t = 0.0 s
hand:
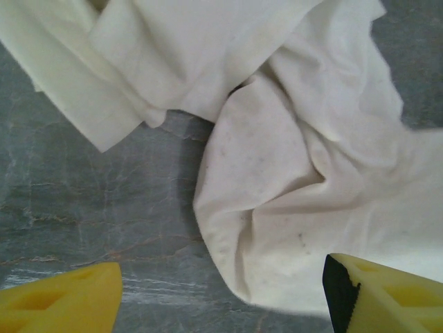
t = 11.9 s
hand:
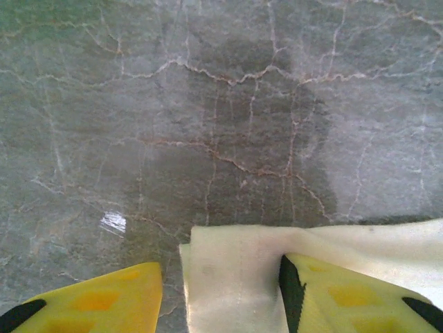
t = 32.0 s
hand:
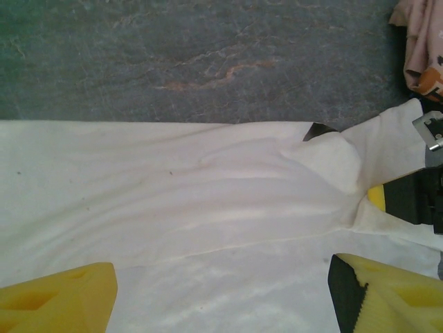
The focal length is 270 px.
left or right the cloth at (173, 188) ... Left
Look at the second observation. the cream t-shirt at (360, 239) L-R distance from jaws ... Right by 4.5 cm
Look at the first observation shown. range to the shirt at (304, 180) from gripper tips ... 14.6 cm
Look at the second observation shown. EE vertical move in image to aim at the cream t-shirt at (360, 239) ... Up
